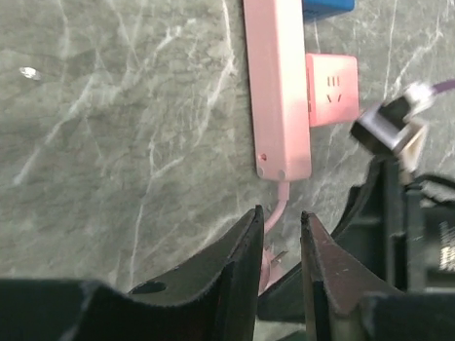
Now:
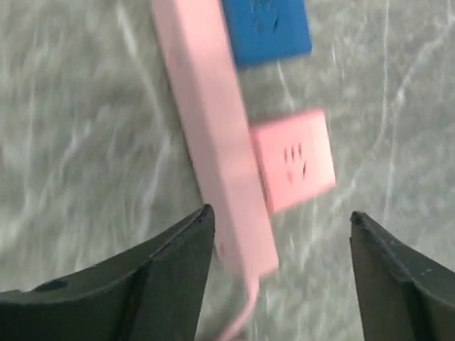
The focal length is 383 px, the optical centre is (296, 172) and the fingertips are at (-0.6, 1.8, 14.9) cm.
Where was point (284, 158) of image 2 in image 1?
[326, 83]
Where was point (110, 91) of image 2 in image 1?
[198, 7]
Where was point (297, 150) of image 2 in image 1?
[336, 81]
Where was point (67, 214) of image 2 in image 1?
[152, 95]
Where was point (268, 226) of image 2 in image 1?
[308, 136]
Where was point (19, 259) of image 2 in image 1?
[113, 119]
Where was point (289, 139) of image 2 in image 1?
[332, 71]
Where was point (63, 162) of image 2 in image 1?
[157, 52]
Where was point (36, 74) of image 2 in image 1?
out of view
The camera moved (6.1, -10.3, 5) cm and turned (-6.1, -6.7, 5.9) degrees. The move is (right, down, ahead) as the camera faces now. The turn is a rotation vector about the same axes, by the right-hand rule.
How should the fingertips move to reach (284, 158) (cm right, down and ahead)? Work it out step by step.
Match in image 1: (326, 83)
Lens distortion: small
Corrected for the turn = (326, 83) rotated by (6.1, 6.7, -5.9) degrees = (361, 32)
Shift in y = 32 - 158 = -126 px
Pixels from centre = 32 - 172 = -140 px
Depth = (focal length * move down - pixels from centre * move ahead) / shift = (383 * (-10.3) - (-140) * 5) / (-126) = (-3944.9 - (-700)) / (-126) = -3244.9 / (-126) = 25.8 cm
Right of the camera = (x - centre x) * depth / focal length = (284 - 296) * 25.8 / 383 = -0.8 cm
Down from the camera = (y - centre y) * depth / focal length = (158 - 172) * 25.8 / 383 = -0.9 cm
From the fingertips = (right, down, depth) - fingertips = (-0.8, -0.9, 25.8) - (-0.6, 1.8, 14.9) = (-0.2, -2.7, 10.9) cm
If I closed now, would that point be between the fingertips? no
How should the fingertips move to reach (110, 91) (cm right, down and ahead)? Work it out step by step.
Match in image 1: (198, 7)
Lens distortion: small
Corrected for the turn = (198, 7) rotated by (6.1, 6.7, -5.9) degrees = (222, -30)
Shift in y = -30 - 91 = -121 px
Pixels from centre = -30 - 172 = -202 px
Depth = (focal length * move down - pixels from centre * move ahead) / shift = (383 * (-10.3) - (-202) * 5) / (-121) = (-3944.9 - (-1010)) / (-121) = -2934.9 / (-121) = 24.3 cm
Right of the camera: about -11.9 cm
Down from the camera: about -5.2 cm
From the fingertips = (right, down, depth) - fingertips = (-11.9, -5.2, 24.3) - (-0.6, 1.8, 14.9) = (-11.3, -7.0, 9.4) cm
If I closed now, would that point be between the fingertips? no
